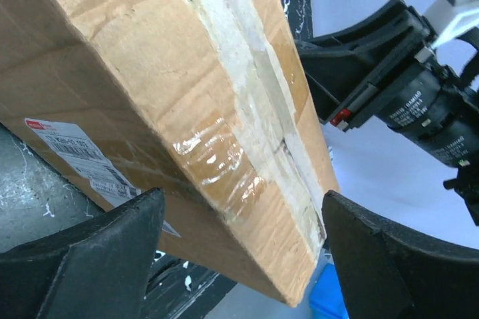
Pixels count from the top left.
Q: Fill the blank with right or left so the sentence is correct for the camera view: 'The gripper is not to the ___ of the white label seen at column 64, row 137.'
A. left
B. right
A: A
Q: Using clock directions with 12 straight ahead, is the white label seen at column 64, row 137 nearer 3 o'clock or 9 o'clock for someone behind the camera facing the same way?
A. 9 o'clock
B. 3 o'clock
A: A
